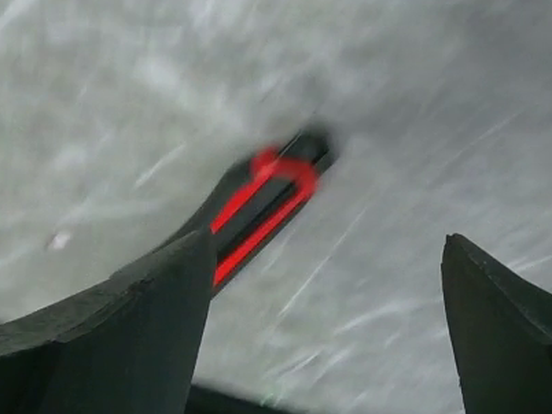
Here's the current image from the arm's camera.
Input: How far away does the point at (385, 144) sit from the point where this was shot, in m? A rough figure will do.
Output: That's 0.22 m.
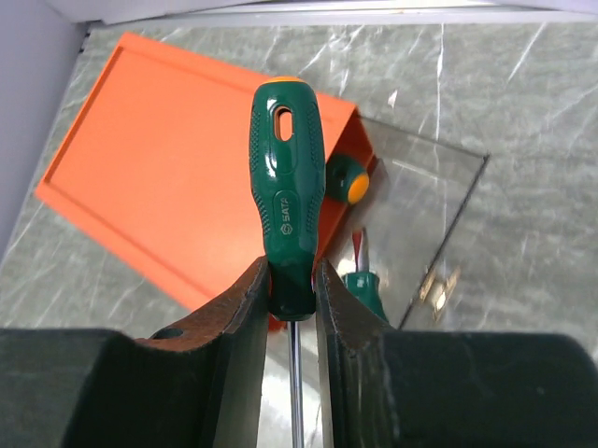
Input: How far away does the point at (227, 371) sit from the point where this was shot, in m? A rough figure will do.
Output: That's 0.08 m.
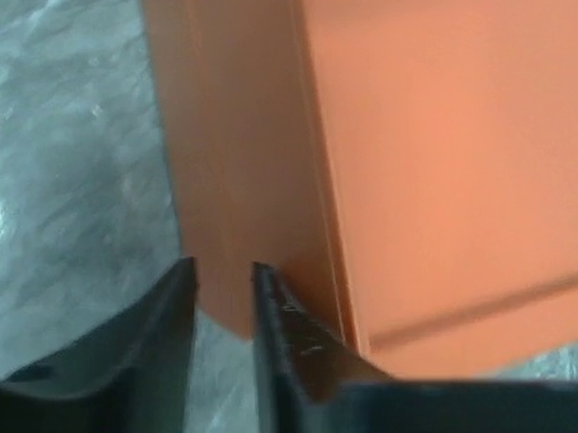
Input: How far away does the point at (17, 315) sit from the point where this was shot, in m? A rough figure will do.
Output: That's 0.22 m.
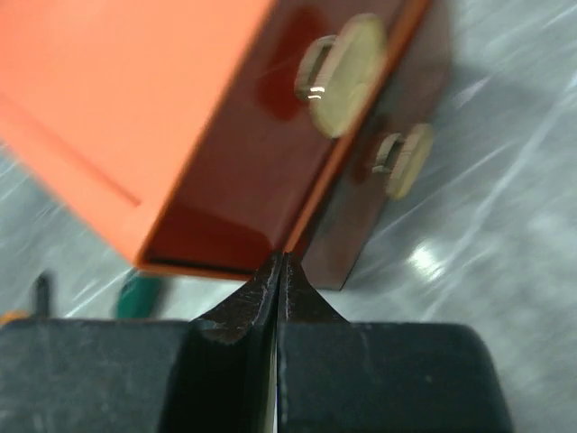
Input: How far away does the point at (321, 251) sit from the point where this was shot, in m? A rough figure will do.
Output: That's 0.17 m.
